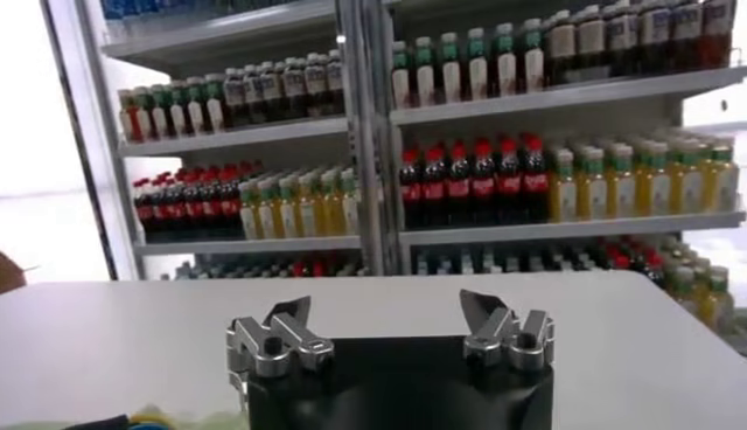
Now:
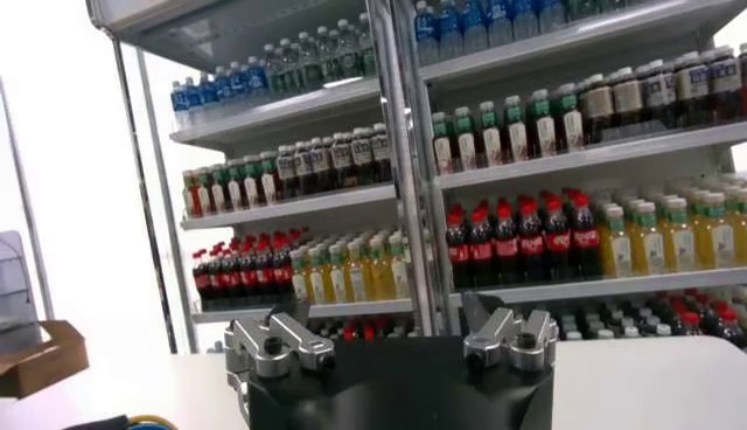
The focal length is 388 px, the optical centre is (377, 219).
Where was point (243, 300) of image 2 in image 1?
[189, 233]
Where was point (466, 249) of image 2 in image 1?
[418, 188]
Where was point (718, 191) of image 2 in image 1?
[663, 141]
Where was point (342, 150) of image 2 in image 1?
[295, 76]
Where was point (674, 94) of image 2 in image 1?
[635, 38]
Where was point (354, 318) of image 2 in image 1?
[304, 254]
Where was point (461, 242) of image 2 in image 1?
[413, 180]
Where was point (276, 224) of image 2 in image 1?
[224, 155]
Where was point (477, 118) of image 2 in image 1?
[439, 50]
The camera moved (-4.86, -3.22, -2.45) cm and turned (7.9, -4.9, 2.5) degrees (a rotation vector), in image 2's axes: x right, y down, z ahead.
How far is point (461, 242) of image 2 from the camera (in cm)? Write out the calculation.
In image 1: (413, 180)
Lens distortion: small
Corrected for the turn = (413, 180) rotated by (-7.9, 4.9, -2.5) degrees = (446, 231)
Shift in x = 446 - 461 = -15 px
Pixels from centre = 446 - 377 = 69 px
Depth = (focal length · move right - pixels from centre · move ahead) / shift = (388 · (-4.86) - 69 · (-2.45)) / (-15) = (-1885.68 - (-169.05)) / (-15) = -1716.63 / (-15) = 114.4 cm
